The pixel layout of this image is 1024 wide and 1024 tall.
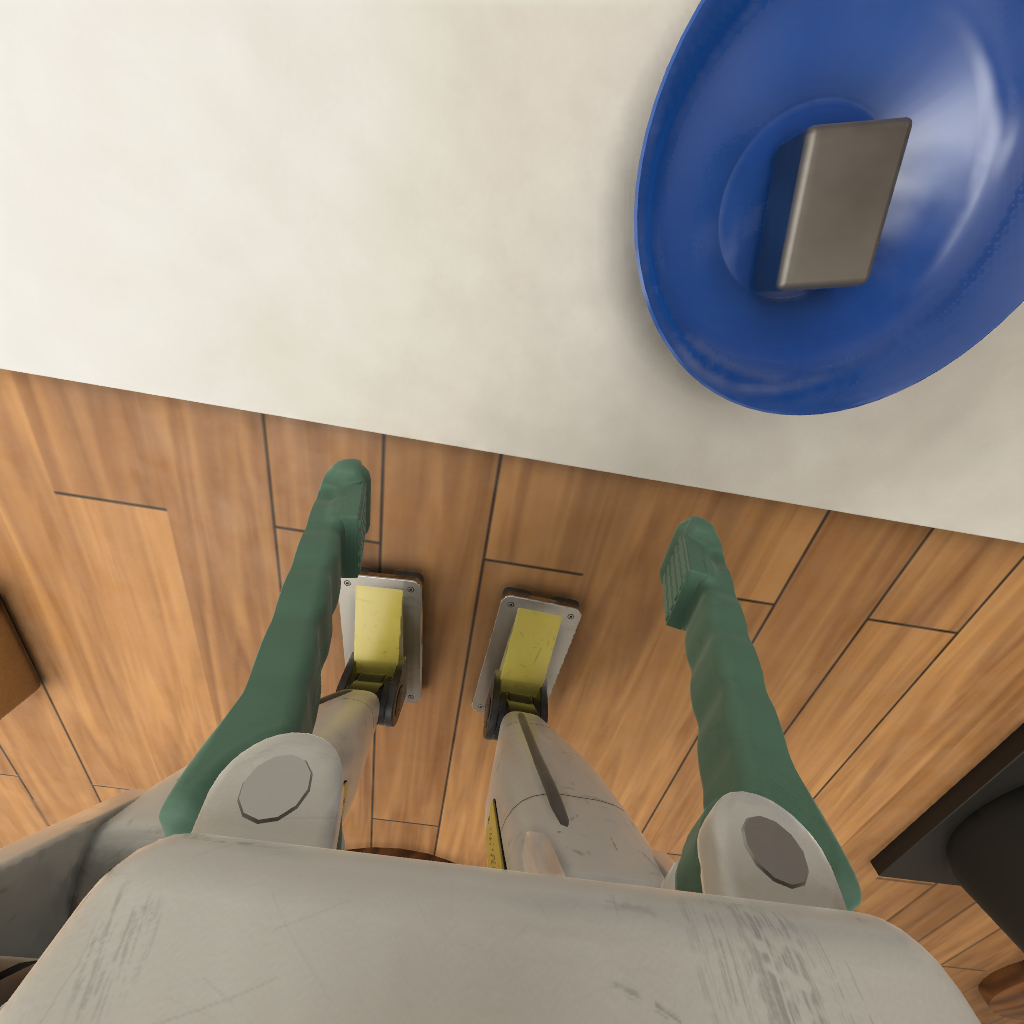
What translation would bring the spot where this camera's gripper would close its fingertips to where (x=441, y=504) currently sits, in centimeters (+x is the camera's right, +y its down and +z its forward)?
(-8.8, -1.3, 31.8)

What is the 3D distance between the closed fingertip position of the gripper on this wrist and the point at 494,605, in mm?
405

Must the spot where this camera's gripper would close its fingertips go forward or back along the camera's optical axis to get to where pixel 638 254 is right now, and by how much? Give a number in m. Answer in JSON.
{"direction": "forward", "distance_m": 0.112}

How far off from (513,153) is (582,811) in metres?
0.477

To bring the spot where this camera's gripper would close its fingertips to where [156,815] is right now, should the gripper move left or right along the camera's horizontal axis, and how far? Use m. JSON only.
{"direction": "left", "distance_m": 0.177}

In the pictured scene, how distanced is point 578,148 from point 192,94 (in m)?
0.298

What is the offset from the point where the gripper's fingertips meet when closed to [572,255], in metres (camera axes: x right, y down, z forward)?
(0.048, -0.225, 0.182)

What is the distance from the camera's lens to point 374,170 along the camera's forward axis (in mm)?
335

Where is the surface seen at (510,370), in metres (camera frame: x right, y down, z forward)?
(-0.001, -0.137, 0.403)

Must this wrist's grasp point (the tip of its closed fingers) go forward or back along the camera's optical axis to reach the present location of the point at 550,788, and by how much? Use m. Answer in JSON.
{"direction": "forward", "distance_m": 0.098}

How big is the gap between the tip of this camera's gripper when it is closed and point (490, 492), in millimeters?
312

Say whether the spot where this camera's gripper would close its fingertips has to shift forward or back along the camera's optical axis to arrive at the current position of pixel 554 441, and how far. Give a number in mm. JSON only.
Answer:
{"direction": "forward", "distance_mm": 257}

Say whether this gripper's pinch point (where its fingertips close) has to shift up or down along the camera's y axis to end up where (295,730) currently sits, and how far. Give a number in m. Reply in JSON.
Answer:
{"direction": "down", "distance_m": 0.034}

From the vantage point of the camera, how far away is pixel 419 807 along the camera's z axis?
78.4cm

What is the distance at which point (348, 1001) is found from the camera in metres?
0.038

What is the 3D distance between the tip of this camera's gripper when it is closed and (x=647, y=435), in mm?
298

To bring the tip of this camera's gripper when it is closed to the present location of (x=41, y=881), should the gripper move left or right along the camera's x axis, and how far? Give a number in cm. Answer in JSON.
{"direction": "left", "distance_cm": 19.8}

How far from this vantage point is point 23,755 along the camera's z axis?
2.425 ft

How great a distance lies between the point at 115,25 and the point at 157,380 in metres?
0.257

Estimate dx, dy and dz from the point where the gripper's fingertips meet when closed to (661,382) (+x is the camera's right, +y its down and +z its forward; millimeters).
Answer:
(141, -130, 228)
